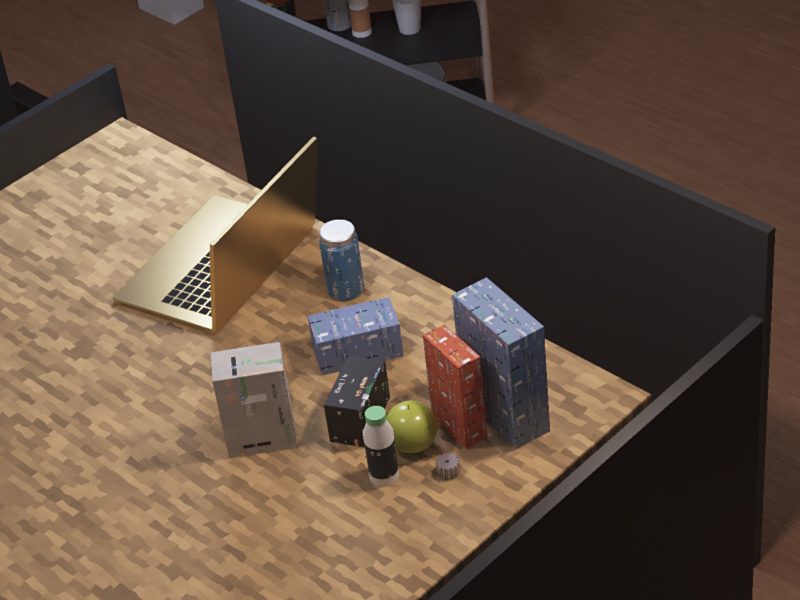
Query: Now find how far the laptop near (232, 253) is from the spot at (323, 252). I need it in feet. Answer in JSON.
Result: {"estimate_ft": 0.5}
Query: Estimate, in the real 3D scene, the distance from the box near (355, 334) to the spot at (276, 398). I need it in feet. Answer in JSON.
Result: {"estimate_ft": 0.7}
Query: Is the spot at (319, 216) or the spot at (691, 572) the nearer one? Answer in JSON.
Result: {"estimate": "spot at (691, 572)"}
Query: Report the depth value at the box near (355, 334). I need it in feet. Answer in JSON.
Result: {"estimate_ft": 9.5}
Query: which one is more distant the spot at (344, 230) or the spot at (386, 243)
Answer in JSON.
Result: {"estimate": "spot at (386, 243)"}
